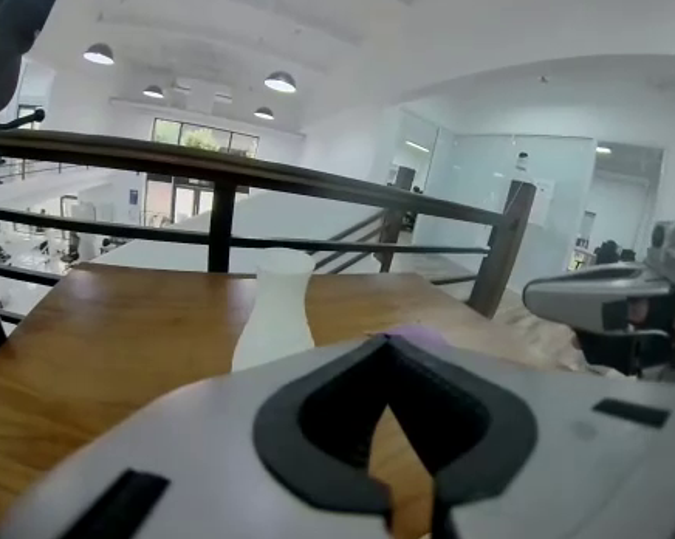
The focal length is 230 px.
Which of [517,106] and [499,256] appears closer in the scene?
[499,256]

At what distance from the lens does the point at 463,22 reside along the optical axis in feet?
4.03

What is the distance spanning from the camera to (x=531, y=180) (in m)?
2.43

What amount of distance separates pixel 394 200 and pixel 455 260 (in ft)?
11.33

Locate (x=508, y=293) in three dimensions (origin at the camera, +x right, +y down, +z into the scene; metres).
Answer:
(2.336, 0.430, 2.754)

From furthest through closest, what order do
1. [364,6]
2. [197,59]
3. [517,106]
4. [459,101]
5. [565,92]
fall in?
[197,59]
[459,101]
[517,106]
[364,6]
[565,92]

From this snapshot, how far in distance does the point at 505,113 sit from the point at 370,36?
2.56 metres

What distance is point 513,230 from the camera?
1276mm

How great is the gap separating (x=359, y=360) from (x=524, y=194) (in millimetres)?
1721

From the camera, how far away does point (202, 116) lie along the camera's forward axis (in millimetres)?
4588

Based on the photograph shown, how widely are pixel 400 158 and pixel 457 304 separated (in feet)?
11.28

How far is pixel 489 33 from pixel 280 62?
410.4 centimetres

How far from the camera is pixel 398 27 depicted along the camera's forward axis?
6.636ft

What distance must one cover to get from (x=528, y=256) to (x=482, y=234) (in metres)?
0.78

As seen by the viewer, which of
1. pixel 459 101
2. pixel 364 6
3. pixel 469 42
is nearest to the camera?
pixel 469 42

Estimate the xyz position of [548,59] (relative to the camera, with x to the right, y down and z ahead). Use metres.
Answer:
(1.397, -1.369, 0.759)

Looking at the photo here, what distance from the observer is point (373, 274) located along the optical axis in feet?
2.52

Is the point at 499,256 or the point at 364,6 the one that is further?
the point at 364,6

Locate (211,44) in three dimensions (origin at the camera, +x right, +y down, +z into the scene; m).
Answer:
(-2.650, -4.037, 2.987)

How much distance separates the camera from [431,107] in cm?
299.3

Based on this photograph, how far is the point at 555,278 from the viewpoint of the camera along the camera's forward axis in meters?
0.14

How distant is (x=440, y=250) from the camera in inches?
40.58

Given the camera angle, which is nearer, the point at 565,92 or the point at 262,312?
the point at 262,312
